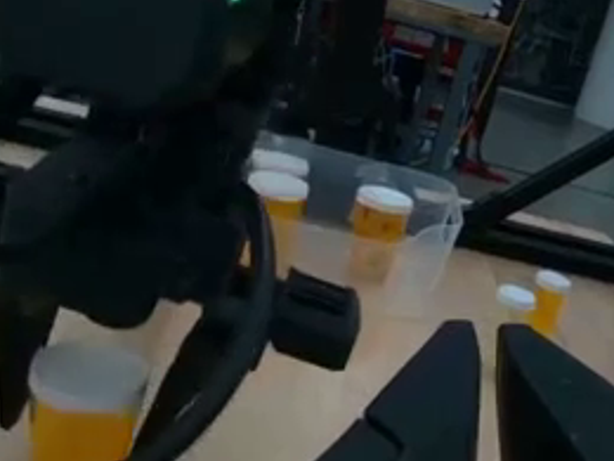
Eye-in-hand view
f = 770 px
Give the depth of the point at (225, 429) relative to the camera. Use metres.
0.402 metres
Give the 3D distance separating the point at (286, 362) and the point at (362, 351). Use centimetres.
5.9 centimetres
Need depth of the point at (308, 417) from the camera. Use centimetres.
42.6 centimetres
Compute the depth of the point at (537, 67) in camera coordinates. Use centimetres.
496.6 centimetres
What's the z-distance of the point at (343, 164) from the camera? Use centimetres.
69.7 centimetres
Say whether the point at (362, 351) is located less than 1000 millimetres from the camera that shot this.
yes
